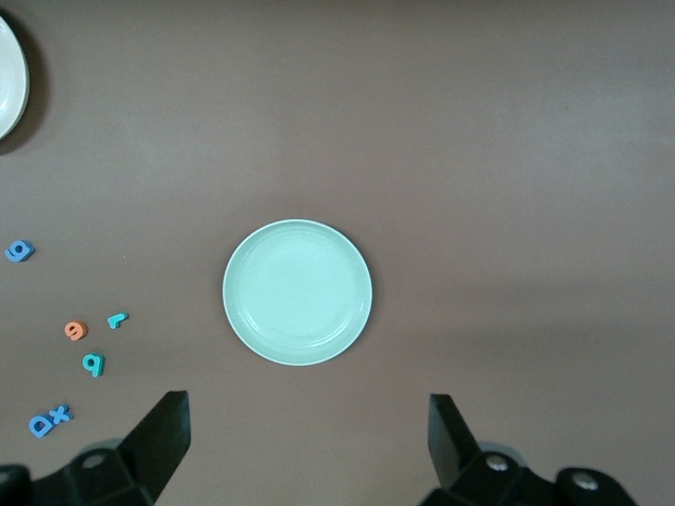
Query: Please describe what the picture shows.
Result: The picture shows a mint-green plate on a plain greyish-brown surface, with several small colourful letter-shaped pieces to its left, part of a white plate at the upper left edge, and two black gripper fingers at the bottom.
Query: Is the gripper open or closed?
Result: The gripper is open.
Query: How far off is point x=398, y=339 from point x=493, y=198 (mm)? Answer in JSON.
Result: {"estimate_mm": 231}
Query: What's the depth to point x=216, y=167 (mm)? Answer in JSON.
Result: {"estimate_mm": 546}
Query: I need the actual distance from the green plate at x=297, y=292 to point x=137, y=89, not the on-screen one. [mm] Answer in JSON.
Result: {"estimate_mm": 344}
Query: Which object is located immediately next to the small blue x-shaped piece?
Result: A blue letter-shaped piece with a hole in it is immediately next to the x-shaped piece.
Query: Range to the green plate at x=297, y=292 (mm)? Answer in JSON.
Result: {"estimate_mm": 559}
